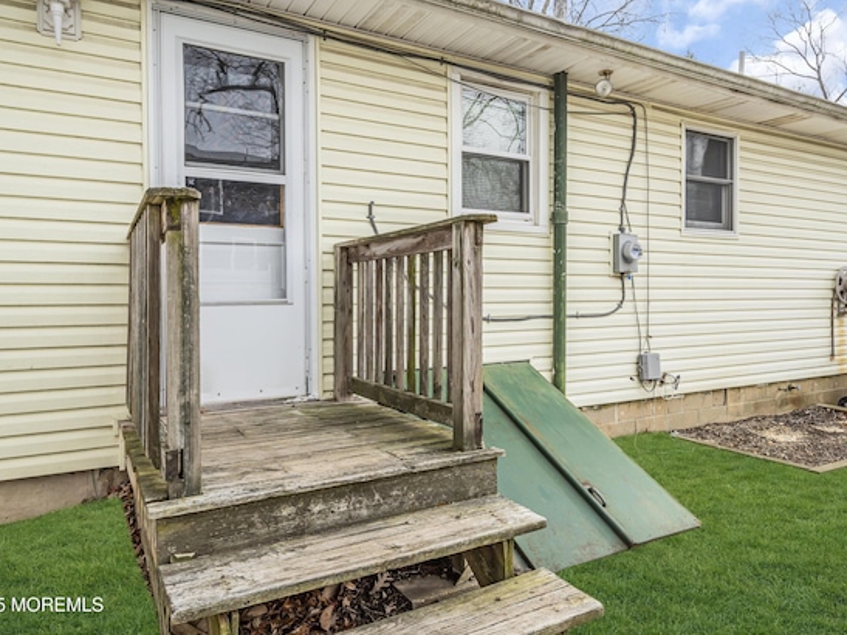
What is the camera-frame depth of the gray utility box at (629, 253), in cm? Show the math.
Edges: (627, 232), (627, 274)
Actual size parallel to the image plane: about 35.6 cm
Apparent size = 274 - 232 = 42 px
Focal length: about 610 px
Distance = focal length * actual size / apparent size = 610 * 35.6 / 42 = 517.0 cm
